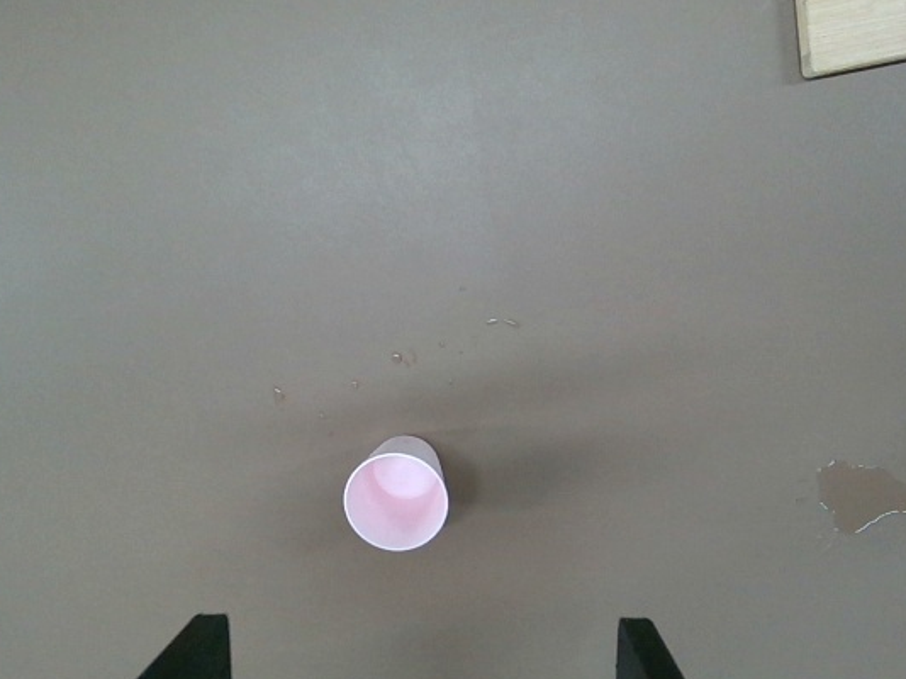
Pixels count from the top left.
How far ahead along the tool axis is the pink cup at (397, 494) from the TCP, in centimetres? Counting only the direction the gripper points, the pink cup at (397, 494) is ahead of the jaw tips by 39.0 centimetres.
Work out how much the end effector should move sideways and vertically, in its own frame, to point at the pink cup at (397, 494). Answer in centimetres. To center the pink cup at (397, 494) on the tool axis, the gripper moves 5.0 centimetres to the left and 6.6 centimetres down.
